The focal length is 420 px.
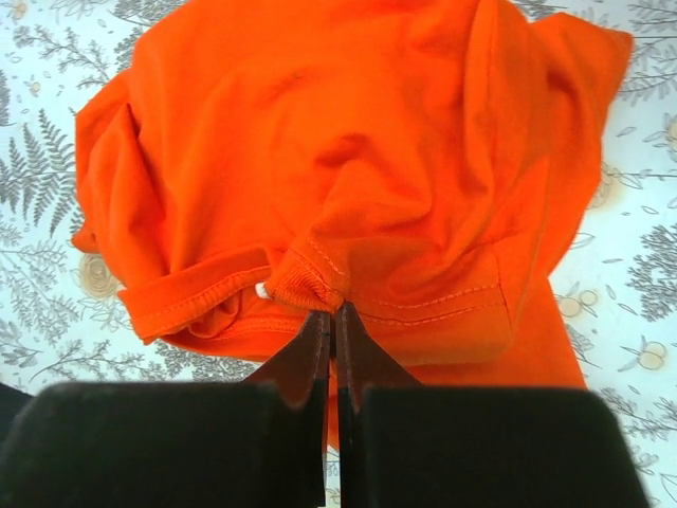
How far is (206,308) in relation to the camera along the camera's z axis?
8.88 inches

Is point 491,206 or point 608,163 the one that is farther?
point 608,163

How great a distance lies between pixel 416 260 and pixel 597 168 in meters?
0.10

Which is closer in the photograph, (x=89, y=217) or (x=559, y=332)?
(x=559, y=332)

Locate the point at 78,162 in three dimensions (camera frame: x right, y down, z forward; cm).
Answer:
(-17.4, -6.4, 27.5)

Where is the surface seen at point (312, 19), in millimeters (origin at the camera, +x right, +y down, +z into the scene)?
(-14, -124, 214)

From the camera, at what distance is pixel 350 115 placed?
19.2cm

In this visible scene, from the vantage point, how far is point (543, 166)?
0.651ft

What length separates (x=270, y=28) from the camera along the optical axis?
218 mm

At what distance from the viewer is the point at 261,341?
0.819 feet

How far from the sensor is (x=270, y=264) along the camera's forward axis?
0.23 m

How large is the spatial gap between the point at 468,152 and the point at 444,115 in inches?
0.87

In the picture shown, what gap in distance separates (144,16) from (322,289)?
0.28 meters

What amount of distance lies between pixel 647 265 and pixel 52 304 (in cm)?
40.6

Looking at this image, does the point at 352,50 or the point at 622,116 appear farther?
the point at 622,116

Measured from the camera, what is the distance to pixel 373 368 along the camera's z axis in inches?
3.40

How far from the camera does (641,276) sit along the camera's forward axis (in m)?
0.22

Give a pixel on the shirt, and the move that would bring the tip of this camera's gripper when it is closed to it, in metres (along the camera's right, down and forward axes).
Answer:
(349, 139), offset (0.006, -0.075, 0.044)
